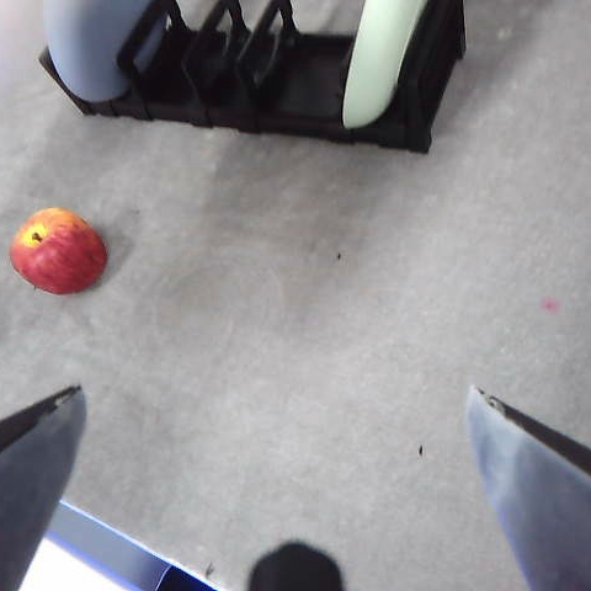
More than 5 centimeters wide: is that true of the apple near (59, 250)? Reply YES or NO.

YES

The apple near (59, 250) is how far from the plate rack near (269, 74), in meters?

roughly 0.25 meters

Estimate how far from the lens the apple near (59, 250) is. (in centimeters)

roughly 47 centimeters

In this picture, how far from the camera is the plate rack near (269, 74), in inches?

roughly 21 inches

